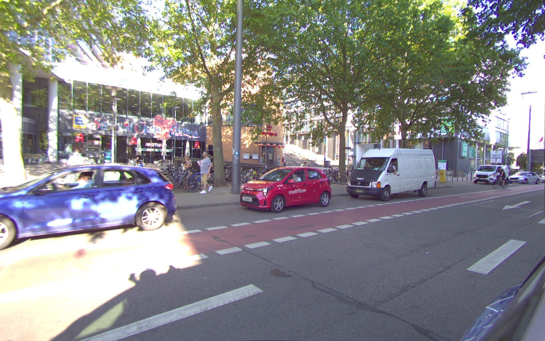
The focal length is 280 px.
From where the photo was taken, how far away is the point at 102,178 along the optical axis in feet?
19.3

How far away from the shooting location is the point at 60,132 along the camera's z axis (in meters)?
32.7

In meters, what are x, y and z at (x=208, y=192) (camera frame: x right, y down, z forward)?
(-2.65, 1.08, 12.38)

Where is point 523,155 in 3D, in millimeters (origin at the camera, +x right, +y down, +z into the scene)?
(48014, -2122, 53076)

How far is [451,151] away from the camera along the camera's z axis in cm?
5010

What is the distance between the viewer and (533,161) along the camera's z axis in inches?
1938

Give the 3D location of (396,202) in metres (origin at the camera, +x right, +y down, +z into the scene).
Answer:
(5.32, 1.42, 11.75)

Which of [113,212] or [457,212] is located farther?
[457,212]

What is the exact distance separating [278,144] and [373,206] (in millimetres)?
33099

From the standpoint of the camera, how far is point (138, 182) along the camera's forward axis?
6.42 m

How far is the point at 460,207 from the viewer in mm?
10815

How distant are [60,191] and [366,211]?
8402mm

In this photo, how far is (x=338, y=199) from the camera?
12.7 metres

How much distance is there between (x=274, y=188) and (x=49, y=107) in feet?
111

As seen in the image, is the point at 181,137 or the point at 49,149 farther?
the point at 181,137

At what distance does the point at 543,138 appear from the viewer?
213 feet

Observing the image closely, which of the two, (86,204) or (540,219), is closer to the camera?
(86,204)

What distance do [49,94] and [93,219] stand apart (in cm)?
3415

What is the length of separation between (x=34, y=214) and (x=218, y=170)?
36.3 ft

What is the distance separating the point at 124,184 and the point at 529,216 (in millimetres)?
11810

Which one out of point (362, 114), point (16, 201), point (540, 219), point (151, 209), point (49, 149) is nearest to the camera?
point (16, 201)

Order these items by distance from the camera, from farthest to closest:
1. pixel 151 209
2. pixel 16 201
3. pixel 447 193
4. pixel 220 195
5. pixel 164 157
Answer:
pixel 164 157, pixel 447 193, pixel 220 195, pixel 151 209, pixel 16 201

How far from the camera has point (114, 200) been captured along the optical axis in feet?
19.5
